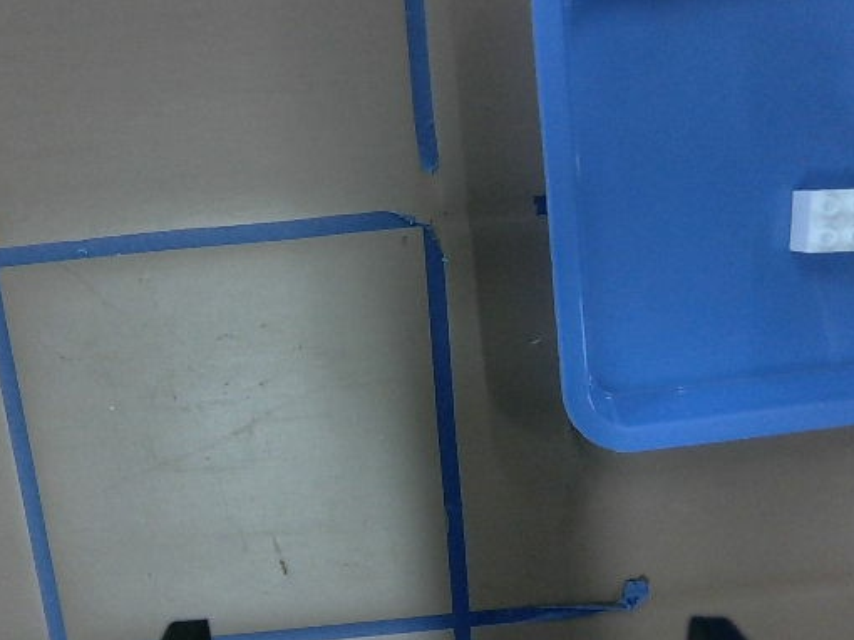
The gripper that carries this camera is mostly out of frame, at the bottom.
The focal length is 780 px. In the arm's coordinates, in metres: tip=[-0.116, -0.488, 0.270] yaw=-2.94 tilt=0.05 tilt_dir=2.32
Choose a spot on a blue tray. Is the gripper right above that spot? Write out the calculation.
Blue tray: at (717, 77)
Going straight down, the gripper lands at: (404, 373)
Gap right in the image ≈ 0.165 m
Gap up in the image ≈ 0.154 m
Image right, in the arm's axes = (cos(yaw), sin(yaw)) = (cos(-2.94), sin(-2.94)) = (-0.980, -0.200)
Image up, in the arm's axes = (-sin(yaw), cos(yaw)) = (0.200, -0.980)
Move = gap right × image right + gap up × image up = 0.165 × (-0.980, -0.200) + 0.154 × (0.200, -0.980) = (-0.131, -0.184) m
Target = tip + move = (-0.116, -0.488) + (-0.131, -0.184) = (-0.247, -0.672) m
Distance to move = √((-0.131)² + (-0.184)²) = 0.226 m
Lined up (within 0.02 m)? 0.226 ≥ 0.02, so no
